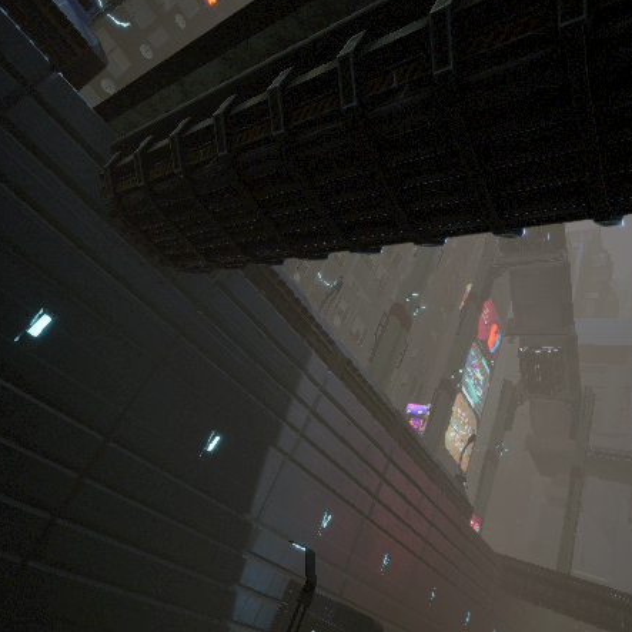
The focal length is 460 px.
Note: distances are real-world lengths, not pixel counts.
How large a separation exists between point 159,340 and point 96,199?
3.68m

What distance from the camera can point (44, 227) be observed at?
33.4 feet

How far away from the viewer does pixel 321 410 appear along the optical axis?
55.6 ft

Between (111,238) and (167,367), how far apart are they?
358cm

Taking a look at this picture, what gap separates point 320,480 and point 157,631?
698cm

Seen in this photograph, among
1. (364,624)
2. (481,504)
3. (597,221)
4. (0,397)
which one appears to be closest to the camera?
(597,221)

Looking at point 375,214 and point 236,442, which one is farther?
point 236,442

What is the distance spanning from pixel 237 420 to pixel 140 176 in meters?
7.75

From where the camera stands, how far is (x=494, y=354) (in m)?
58.8

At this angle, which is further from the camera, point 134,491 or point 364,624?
point 364,624

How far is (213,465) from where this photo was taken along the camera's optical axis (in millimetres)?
13520

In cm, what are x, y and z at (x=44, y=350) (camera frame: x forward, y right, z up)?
(1028, -594, -78)

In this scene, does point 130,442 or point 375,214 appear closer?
point 375,214

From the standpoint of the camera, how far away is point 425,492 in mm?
23067

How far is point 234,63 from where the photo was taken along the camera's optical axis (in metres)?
8.67

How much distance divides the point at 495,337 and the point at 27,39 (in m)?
58.1

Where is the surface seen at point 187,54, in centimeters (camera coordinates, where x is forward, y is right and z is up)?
(895, -240, 490)

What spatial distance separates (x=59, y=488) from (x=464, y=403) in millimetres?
47488

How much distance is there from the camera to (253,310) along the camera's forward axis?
47.7 ft

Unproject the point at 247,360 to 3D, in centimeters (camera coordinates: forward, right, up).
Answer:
(1432, -211, -142)

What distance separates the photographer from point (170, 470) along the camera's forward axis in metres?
12.7

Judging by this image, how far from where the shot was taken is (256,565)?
14.4 metres

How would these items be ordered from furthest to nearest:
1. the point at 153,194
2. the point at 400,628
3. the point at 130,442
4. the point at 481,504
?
the point at 481,504
the point at 400,628
the point at 130,442
the point at 153,194
